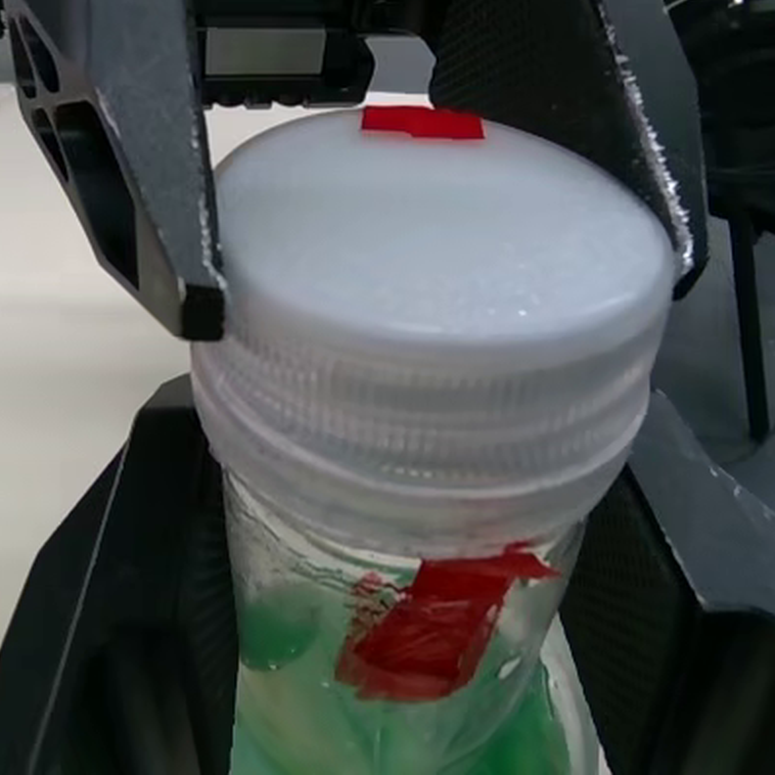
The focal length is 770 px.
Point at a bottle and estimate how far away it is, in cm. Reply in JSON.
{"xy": [421, 394], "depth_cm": 4.9}
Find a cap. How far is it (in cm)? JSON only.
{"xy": [527, 284], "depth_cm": 5.3}
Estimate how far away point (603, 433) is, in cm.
5.5
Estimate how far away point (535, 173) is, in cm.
6.3
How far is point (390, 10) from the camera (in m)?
0.118
